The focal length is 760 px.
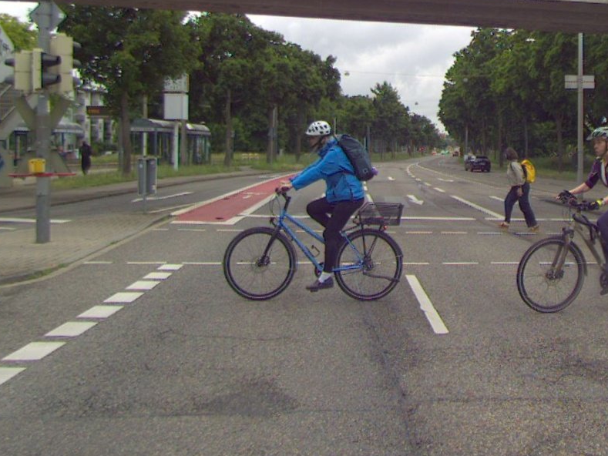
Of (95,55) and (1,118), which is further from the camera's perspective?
(95,55)

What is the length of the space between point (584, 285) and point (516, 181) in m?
7.62

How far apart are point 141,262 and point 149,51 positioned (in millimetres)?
25272

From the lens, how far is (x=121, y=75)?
33388 mm

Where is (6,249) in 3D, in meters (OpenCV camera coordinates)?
(-3.89, 0.24, 10.99)

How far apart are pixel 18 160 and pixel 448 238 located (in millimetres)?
6821

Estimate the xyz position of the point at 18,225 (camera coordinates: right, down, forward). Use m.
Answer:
(-4.85, -0.09, 14.22)

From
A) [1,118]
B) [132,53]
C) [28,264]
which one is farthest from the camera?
[132,53]

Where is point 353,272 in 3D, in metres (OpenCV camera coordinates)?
(0.52, 0.42, 7.78)

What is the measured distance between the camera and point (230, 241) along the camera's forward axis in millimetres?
11996

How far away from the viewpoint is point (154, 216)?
15.6 meters

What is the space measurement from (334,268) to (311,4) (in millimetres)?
13408

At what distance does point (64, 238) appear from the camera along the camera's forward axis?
39.9 ft

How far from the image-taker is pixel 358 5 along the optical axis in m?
19.5

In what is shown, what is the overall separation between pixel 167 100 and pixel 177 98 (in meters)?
0.57

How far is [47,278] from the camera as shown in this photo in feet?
28.9

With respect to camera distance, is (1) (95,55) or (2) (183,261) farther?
(1) (95,55)

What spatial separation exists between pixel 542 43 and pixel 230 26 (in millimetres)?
19578

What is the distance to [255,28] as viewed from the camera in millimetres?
47680

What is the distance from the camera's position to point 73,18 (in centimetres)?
3231

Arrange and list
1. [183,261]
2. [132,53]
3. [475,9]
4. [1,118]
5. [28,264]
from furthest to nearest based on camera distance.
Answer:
[132,53] → [1,118] → [475,9] → [183,261] → [28,264]

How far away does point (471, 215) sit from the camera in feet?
55.3

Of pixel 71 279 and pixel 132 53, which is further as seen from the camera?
pixel 132 53
